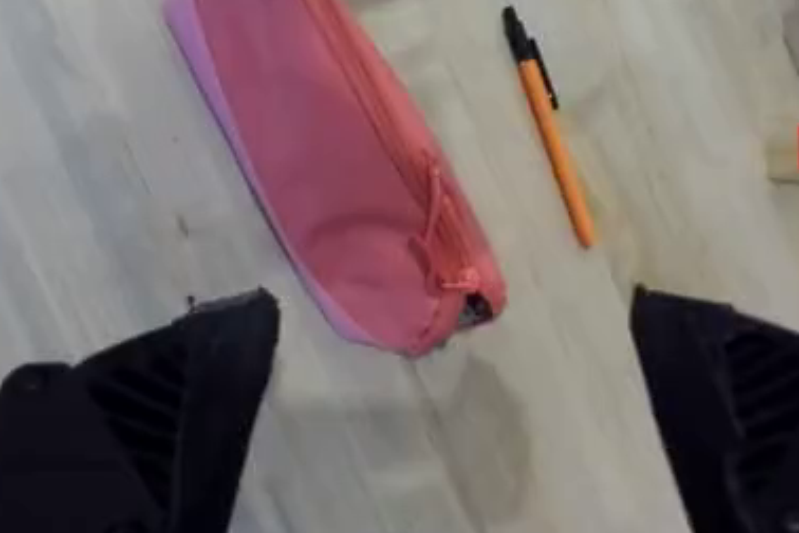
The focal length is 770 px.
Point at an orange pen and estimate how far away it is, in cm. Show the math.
Position in the image: (552, 142)
Edge pixels: (511, 7), (590, 244)
Size in the image = sqrt((590 - 511)^2 + (244 - 7)^2) = 250 px
Physical size: about 14.4 cm
Depth = focal length * physical size / size in the image = 770 * 14.4 / 250 = 44.4 cm
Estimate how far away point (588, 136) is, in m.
0.461
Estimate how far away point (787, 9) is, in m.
0.511
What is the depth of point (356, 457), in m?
0.406
